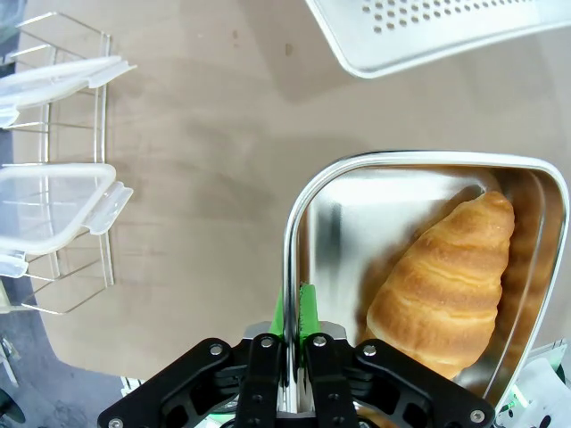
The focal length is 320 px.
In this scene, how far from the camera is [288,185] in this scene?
332mm

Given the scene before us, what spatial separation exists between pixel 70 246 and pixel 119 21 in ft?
0.925

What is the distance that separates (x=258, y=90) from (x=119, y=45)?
6.91 inches

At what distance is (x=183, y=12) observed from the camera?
0.967ft

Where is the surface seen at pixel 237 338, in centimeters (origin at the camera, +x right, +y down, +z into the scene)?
(-5.9, 14.8, 36.7)

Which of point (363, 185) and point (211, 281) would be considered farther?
point (211, 281)

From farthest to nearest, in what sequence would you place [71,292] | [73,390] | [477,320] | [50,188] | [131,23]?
[73,390] → [71,292] → [50,188] → [131,23] → [477,320]

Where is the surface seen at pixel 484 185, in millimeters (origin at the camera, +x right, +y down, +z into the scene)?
(113, -17, 160)

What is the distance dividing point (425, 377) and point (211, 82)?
1.046ft

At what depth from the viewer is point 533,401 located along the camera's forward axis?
1.562ft

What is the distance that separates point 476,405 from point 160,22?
1.318 ft

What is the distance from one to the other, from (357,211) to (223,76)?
0.225 metres

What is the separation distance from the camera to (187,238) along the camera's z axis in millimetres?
343

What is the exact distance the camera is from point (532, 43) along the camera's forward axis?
0.968 feet

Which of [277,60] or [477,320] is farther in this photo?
[277,60]

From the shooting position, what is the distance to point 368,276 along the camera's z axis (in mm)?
179

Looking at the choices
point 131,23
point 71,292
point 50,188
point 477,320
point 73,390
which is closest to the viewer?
point 477,320

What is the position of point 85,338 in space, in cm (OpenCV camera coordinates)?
(-28.4, 17.4, 37.1)

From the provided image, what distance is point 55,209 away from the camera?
1.090ft

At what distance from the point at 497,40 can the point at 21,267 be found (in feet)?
1.750

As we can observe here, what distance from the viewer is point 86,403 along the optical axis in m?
1.390

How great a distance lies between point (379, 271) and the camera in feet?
0.584

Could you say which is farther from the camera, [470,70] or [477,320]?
[470,70]
